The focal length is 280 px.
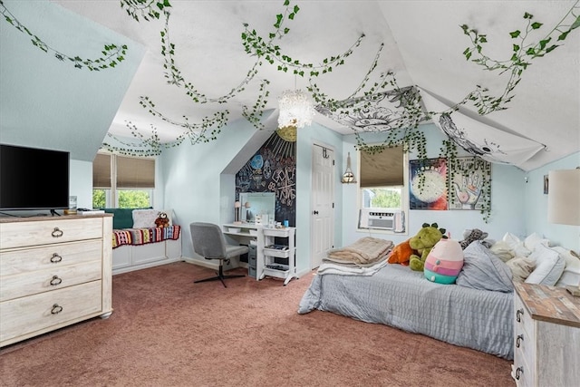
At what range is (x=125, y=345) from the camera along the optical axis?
2.24m

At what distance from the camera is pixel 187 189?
203 inches

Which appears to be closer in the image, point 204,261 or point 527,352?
point 527,352

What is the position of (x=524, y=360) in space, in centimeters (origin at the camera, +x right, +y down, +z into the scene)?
(126, 90, 151)

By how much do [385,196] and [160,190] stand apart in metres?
4.36

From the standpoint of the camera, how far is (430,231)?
2.97 metres

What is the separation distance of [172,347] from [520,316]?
2.39m

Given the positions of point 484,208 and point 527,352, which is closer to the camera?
point 527,352

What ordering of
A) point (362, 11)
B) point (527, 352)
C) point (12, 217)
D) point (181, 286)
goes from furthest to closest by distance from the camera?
point (181, 286) → point (12, 217) → point (362, 11) → point (527, 352)

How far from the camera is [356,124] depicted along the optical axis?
419cm

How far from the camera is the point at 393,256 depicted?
3.09 meters

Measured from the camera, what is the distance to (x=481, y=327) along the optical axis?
214 cm

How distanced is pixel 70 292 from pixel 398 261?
10.4 ft

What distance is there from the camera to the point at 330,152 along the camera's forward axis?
4.98 m

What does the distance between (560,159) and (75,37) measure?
3.97 metres

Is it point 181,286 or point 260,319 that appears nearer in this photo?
point 260,319

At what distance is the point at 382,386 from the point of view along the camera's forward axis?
1772mm

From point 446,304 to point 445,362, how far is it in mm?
445

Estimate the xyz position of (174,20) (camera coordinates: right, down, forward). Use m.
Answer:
(-0.79, -1.19, 1.92)

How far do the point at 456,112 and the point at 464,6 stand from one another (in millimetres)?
1601

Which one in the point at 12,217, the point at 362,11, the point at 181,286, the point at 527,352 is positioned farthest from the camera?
the point at 181,286

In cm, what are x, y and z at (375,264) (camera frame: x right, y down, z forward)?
(92, 76, 300)

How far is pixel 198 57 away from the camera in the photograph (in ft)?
7.94
